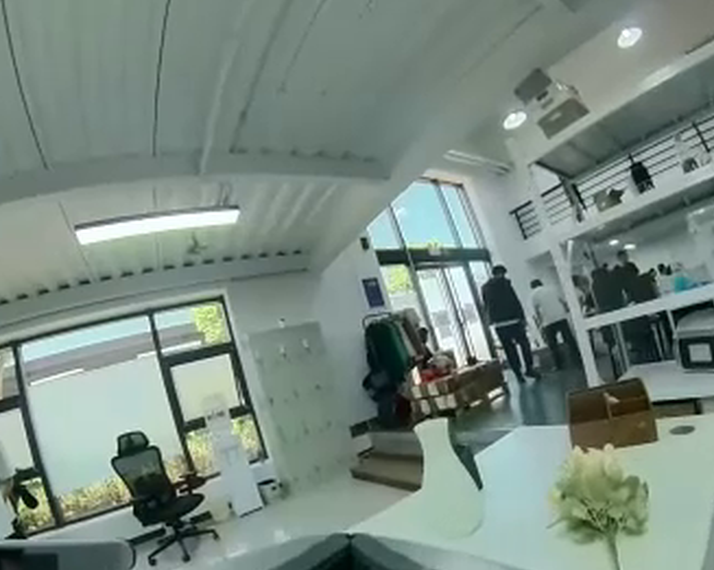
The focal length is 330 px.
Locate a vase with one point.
[455, 475]
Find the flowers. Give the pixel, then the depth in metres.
[599, 488], 0.33 m
